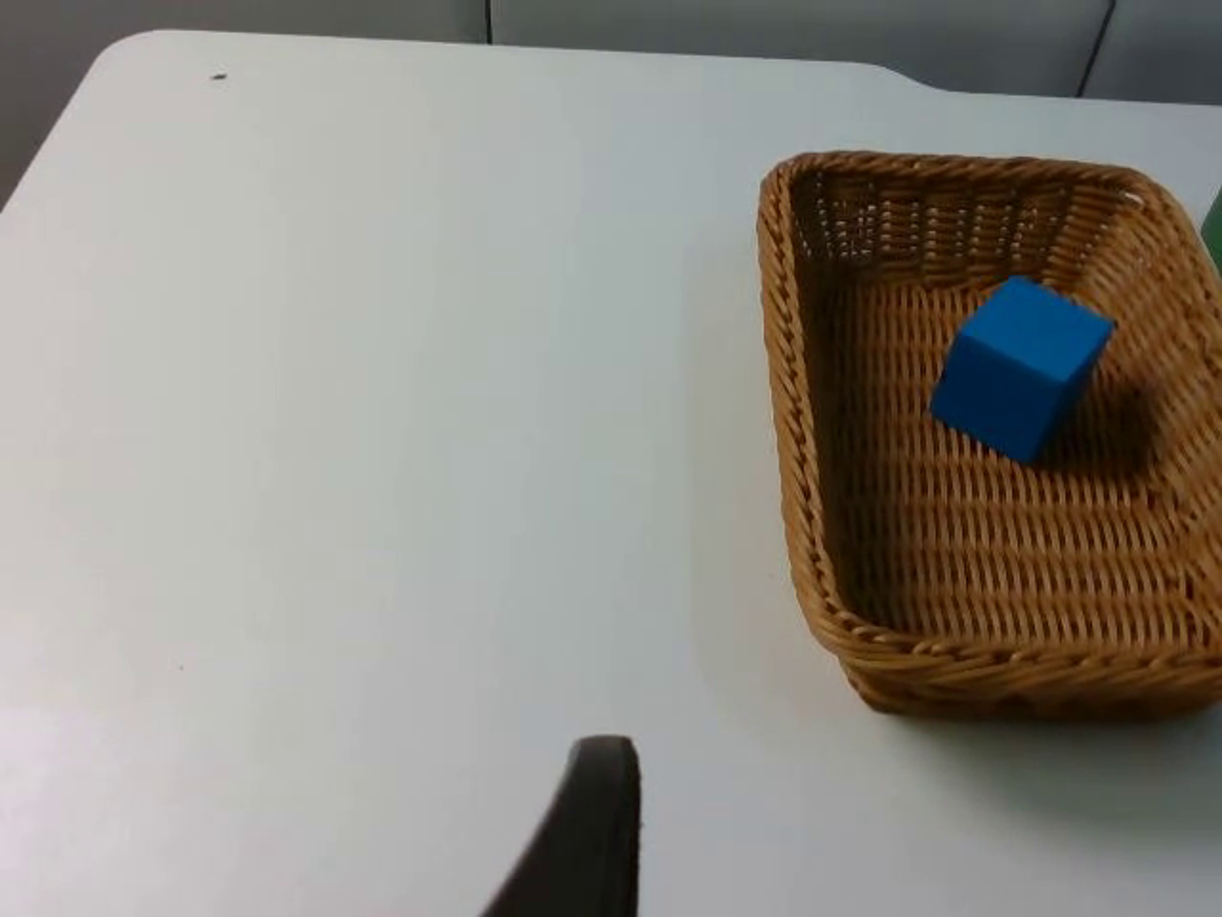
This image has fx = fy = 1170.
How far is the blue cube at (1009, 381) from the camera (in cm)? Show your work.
Actual size ≈ 7.0 cm
Opposite edges: (981, 440), (1054, 293)
Size in the image = √((1054 − 981)² + (440 − 293)²) = 164 px
Distance = focal length × actual size / size in the image = 1170 × 7.0 / 164 = 49.9 cm
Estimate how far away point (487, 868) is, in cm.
40.3
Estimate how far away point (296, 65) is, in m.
0.739
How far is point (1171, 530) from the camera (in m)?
0.494
